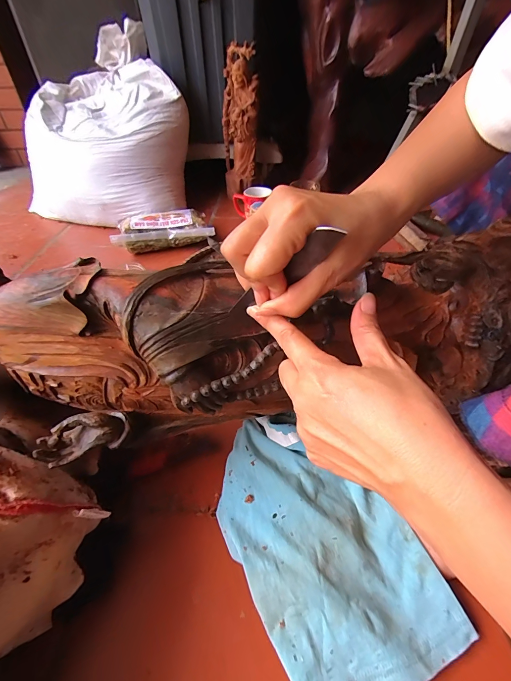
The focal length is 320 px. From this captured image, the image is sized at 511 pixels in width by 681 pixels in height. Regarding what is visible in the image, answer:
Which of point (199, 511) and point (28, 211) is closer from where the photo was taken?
point (199, 511)

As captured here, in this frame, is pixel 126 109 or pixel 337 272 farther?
pixel 126 109

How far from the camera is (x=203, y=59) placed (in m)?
0.855

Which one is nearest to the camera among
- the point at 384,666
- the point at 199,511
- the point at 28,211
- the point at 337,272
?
the point at 337,272

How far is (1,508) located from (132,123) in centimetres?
91.8

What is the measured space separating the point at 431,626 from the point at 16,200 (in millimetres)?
1441

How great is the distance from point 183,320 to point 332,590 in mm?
276

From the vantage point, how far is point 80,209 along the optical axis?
0.879 metres

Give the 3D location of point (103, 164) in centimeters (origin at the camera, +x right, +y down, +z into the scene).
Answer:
(-38.9, -45.2, 81.5)

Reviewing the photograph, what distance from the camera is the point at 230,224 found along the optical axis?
931 millimetres

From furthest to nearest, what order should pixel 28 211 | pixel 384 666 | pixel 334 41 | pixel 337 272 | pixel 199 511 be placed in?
pixel 28 211, pixel 334 41, pixel 199 511, pixel 384 666, pixel 337 272

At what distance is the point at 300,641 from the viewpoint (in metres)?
0.276

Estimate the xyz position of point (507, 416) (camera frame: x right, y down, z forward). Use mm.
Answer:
(109, 33, 138)

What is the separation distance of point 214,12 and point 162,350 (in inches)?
38.83

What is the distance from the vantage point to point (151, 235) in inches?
30.30

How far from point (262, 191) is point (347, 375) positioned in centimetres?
78.6

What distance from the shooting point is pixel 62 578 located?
0.264 m

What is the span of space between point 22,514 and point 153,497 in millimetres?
150

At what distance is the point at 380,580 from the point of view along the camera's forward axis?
30.7 centimetres

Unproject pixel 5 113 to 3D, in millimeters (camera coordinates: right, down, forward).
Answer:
(-1007, -913, 1279)

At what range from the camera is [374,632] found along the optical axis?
10.80 inches

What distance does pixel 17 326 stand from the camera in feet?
0.870

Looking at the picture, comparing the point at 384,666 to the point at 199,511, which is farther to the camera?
the point at 199,511
